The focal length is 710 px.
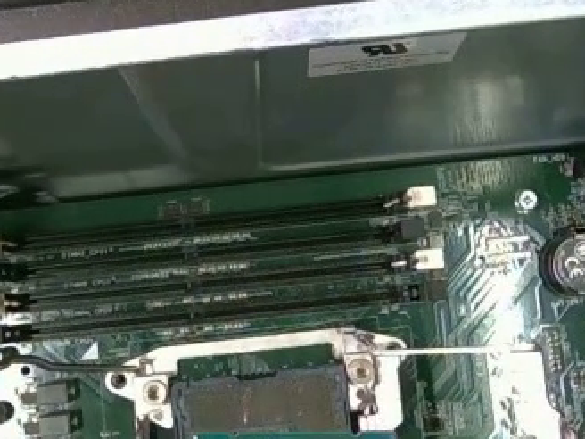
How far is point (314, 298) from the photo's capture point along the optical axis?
24.1 cm

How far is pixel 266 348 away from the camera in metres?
0.238

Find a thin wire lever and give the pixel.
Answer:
(466, 348)

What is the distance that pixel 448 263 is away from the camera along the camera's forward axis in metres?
0.245

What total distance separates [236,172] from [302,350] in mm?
64

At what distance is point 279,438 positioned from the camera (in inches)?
5.99

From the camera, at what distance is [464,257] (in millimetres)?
246

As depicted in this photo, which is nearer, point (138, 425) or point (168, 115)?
point (168, 115)

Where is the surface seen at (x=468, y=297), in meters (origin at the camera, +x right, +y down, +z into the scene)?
(0.060, 0.027, 0.245)

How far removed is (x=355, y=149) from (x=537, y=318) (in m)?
0.087

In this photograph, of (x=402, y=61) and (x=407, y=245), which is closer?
(x=402, y=61)

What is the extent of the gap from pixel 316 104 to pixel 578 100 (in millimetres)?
74

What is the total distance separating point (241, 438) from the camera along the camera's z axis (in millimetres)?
151

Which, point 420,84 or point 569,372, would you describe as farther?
point 569,372

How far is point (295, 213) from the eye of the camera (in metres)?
0.244

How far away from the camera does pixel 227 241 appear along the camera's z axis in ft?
0.795

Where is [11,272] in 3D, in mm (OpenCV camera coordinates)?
(-94, 18, 231)

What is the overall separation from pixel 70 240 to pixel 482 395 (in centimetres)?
15.1
